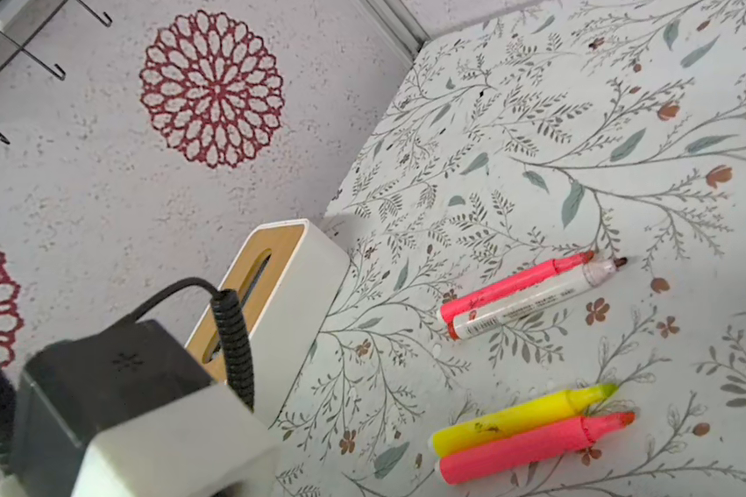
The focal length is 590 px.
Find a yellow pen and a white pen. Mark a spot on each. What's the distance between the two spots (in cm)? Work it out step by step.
Yellow pen: at (569, 402), depth ≈ 32.2 cm
White pen: at (593, 274), depth ≈ 36.1 cm
Offset in the image plane ≈ 6.7 cm
Depth offset = 36.1 − 32.2 = 3.9 cm
Total distance = √(offset in the image plane² + depth offset²) = √(6.7² + 3.9²) = 7.8 cm
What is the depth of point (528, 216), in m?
0.449
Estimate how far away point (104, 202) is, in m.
0.621
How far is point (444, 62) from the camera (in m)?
0.708
